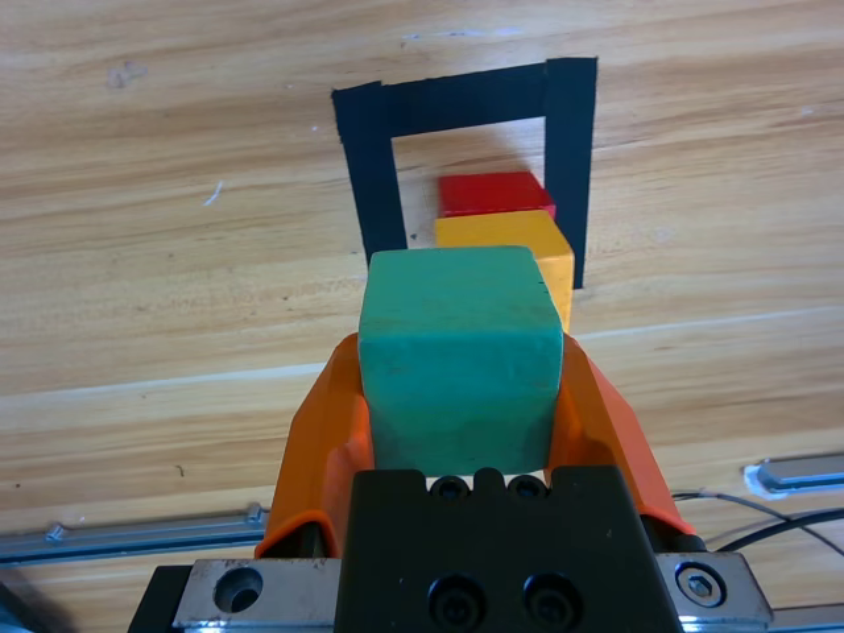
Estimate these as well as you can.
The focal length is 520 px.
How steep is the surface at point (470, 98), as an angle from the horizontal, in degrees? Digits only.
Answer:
0
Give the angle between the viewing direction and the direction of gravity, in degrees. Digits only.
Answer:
33
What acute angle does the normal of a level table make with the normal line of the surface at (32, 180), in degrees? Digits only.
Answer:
0
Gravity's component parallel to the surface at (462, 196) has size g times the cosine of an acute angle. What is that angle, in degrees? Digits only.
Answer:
1
